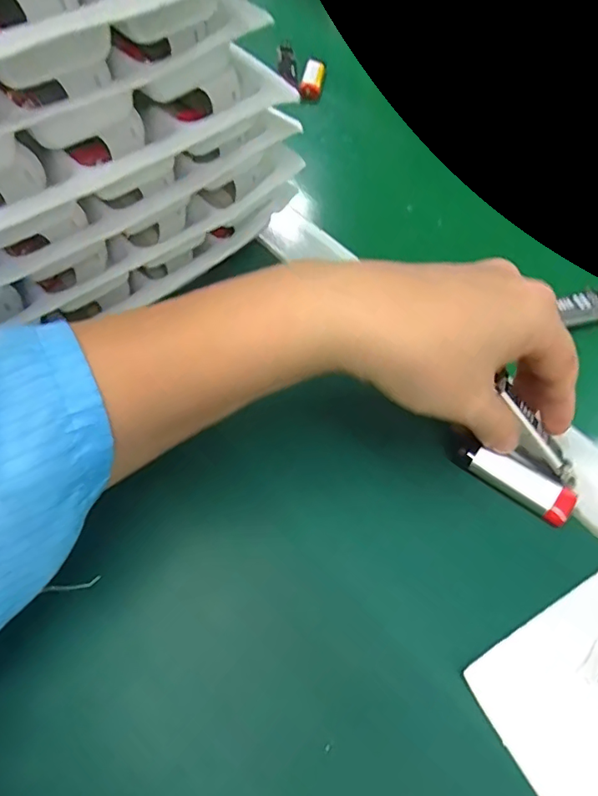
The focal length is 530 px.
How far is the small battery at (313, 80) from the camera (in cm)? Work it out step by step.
Opposite edges: (316, 59), (307, 101)
Real size ~ 3.8 cm
Apparent size = sqrt((316 - 307)**2 + (101 - 59)**2) = 43 px
Distance from the camera = focal length * real size / apparent size = 530 * 3.8 / 43 = 46.8 cm
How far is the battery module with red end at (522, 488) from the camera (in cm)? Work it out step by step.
Opposite edges: (462, 443), (571, 514)
Real size ~ 6.2 cm
Apparent size = sqrt((571 - 462)**2 + (514 - 443)**2) = 130 px
Distance from the camera = focal length * real size / apparent size = 530 * 6.2 / 130 = 25.3 cm
